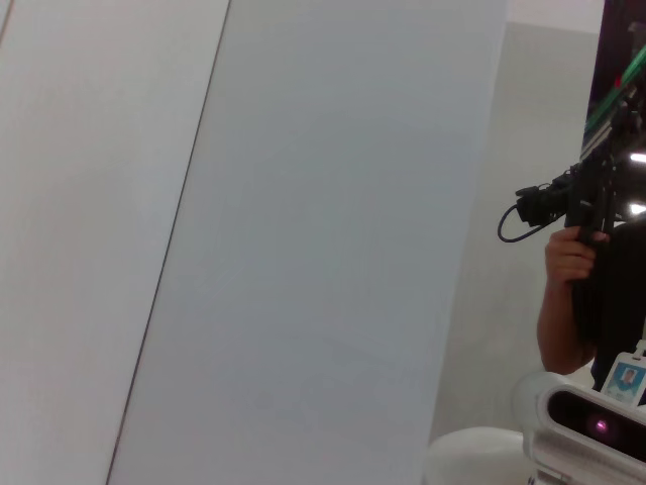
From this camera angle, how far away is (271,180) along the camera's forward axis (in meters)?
0.826

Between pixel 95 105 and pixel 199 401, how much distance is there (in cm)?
38.1

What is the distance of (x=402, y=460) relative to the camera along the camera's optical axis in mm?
750

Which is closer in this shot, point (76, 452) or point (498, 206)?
point (76, 452)

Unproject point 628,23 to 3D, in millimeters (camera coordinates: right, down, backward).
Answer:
(2357, -1675, -4686)

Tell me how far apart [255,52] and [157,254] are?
0.312 metres

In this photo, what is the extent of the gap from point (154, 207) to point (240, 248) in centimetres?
12.1

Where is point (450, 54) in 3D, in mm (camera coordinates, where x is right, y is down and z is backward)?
(183, -260, -842)

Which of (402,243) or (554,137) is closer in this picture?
(402,243)

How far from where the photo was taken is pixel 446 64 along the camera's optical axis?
83.9 cm

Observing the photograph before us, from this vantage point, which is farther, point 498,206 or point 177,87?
point 498,206

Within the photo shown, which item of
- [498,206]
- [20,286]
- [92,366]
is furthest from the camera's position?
[498,206]

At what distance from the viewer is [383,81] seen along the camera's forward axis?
33.06 inches

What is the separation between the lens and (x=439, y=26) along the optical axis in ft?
2.788

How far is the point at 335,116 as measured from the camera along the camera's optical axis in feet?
2.740

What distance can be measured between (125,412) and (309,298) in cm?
27.2

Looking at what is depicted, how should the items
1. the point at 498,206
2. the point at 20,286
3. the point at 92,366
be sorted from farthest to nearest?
the point at 498,206, the point at 92,366, the point at 20,286

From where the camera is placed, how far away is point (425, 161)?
816 mm

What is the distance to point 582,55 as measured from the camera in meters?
1.844

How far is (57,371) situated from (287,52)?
1.672ft

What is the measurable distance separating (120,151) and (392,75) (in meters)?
0.378

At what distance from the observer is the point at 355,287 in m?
0.791

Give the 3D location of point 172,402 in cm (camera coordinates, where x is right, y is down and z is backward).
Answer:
(-18.2, 19.9, -78.2)
